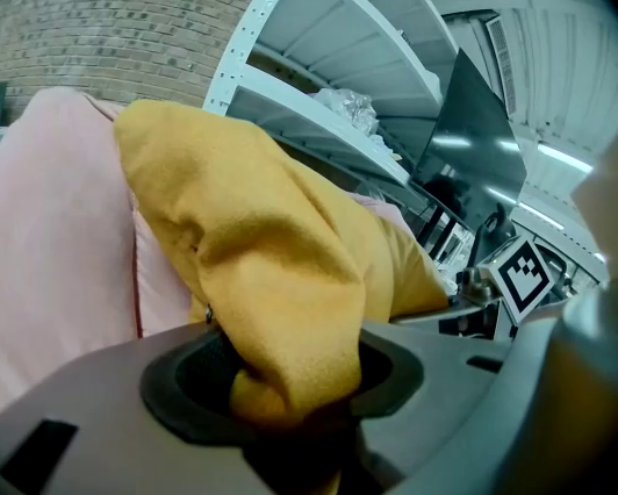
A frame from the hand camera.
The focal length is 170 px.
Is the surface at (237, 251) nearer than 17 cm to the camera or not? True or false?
True.
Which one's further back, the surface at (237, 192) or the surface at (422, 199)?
surface at (422, 199)
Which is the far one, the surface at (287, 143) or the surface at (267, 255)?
surface at (287, 143)
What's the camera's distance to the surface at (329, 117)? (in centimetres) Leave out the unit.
39.6
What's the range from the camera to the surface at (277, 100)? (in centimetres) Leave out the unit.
31.2
